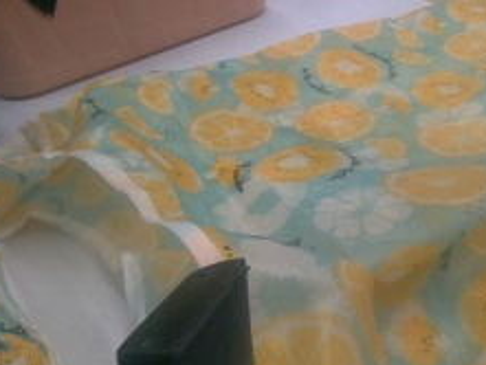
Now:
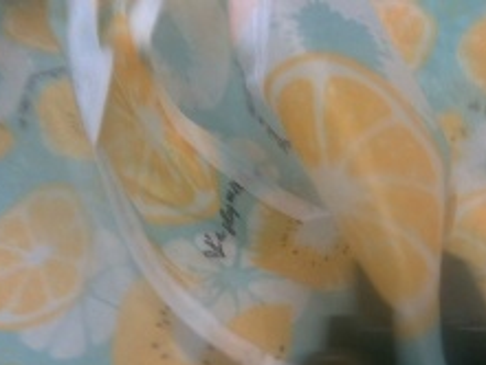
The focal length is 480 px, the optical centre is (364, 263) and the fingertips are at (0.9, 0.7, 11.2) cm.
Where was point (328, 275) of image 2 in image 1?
[357, 282]
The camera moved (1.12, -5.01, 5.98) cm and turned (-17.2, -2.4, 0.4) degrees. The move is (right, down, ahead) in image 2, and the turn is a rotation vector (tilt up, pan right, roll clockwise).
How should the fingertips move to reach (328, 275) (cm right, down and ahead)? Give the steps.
In image 1: (357, 282)
Lens distortion: small
Without the rotation = (357, 282) rotated by (17.2, 2.4, -0.4) degrees = (377, 135)
Disparity in y = 135 − 275 = -140 px
Pixels from centre = 135 − 263 = -128 px
Depth = (focal length × move down − pixels from centre × move ahead) ÷ disparity = (480 × (-5.01) − (-128) × 5.98) ÷ (-140) = (-2404.8 − (-765.44)) ÷ (-140) = -1639.36 ÷ (-140) = 11.7 cm
Right of the camera = (x − centre x) × depth ÷ focal length = (328 − 364) × 11.7 ÷ 480 = -0.9 cm
Down from the camera = (y − centre y) × depth ÷ focal length = (275 − 263) × 11.7 ÷ 480 = 0.3 cm
Offset = (right, down, depth) − fingertips = (-0.9, 0.3, 11.7) − (0.9, 0.7, 11.2) = (-1.8, -0.4, 0.5) cm
Is that point where the fingertips would close? maybe
